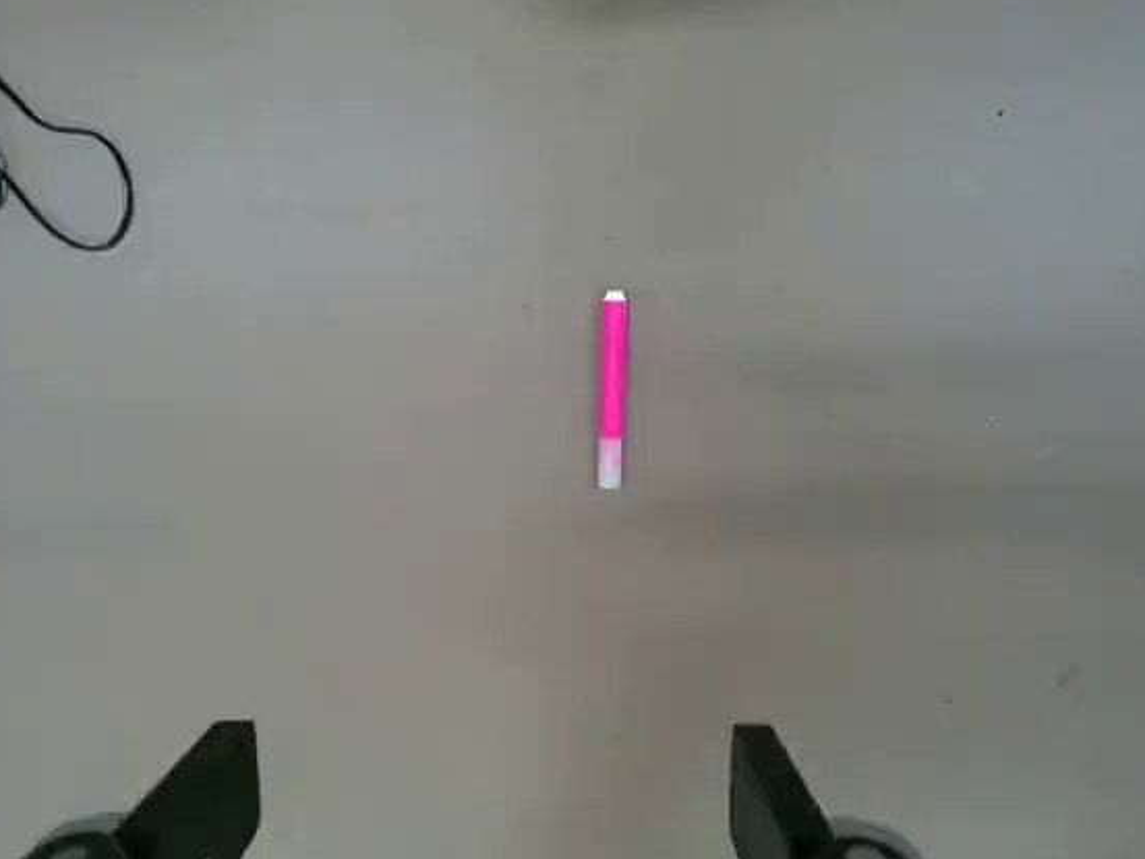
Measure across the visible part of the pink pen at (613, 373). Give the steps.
Actual size: about 13.5 cm
Edges: (609, 489), (617, 291)
Apparent size = sqrt((617 - 609)^2 + (489 - 291)^2) = 198 px
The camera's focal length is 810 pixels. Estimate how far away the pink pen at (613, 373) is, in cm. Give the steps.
Distance = focal length * actual size / apparent size = 810 * 13.5 / 198 = 55.2 cm
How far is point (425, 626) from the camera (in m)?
0.60
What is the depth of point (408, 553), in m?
0.59
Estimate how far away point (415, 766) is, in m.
0.63
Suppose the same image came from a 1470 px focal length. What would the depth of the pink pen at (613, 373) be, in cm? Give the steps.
Distance = focal length * actual size / apparent size = 1470 * 13.5 / 198 = 100.2 cm
